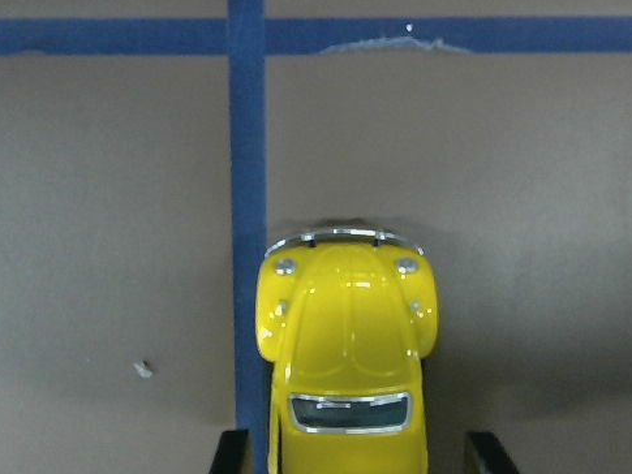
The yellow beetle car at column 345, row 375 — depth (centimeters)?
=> 14.7 centimeters
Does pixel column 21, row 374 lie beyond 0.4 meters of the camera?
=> no
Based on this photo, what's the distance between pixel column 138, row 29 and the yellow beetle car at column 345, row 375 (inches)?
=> 4.3 inches
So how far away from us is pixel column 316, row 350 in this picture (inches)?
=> 5.8 inches
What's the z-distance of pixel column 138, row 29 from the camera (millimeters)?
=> 168 millimeters
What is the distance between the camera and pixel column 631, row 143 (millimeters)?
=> 174 millimeters
